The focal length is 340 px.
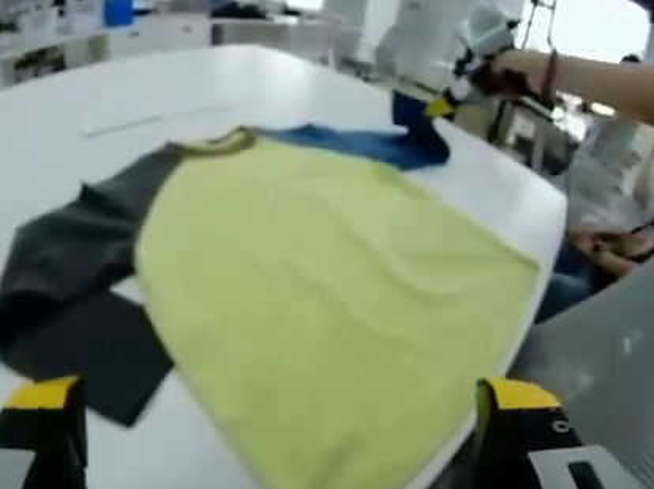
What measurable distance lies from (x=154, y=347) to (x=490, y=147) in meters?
0.75

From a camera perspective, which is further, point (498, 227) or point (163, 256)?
point (498, 227)

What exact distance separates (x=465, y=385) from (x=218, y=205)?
27.2 centimetres

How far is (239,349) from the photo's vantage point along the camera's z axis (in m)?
0.21

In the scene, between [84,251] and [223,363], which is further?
[84,251]

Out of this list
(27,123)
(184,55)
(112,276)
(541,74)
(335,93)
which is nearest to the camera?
(112,276)

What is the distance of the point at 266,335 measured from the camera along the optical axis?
222mm

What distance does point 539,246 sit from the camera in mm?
400

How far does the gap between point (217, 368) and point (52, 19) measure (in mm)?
2399

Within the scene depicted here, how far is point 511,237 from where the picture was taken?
40.0cm

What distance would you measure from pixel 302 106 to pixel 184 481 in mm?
611

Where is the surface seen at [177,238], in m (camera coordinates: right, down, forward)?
(-0.128, -0.005, 0.270)

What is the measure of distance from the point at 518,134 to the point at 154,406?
2591 mm

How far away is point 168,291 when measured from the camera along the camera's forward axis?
0.23 m

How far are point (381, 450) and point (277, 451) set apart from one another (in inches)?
2.49

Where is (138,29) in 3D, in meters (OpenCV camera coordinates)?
(-1.201, -1.463, 1.633)

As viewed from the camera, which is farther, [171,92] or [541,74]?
[171,92]

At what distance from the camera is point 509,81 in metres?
0.35

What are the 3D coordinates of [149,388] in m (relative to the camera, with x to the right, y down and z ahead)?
(-0.105, 0.090, 0.170)

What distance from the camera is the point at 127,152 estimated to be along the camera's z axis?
366 mm

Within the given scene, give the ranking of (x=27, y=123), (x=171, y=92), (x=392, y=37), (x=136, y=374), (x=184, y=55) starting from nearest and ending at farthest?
(x=136, y=374) → (x=27, y=123) → (x=171, y=92) → (x=184, y=55) → (x=392, y=37)

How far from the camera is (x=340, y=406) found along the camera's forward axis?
0.634 feet

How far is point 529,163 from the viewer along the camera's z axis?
1.83m
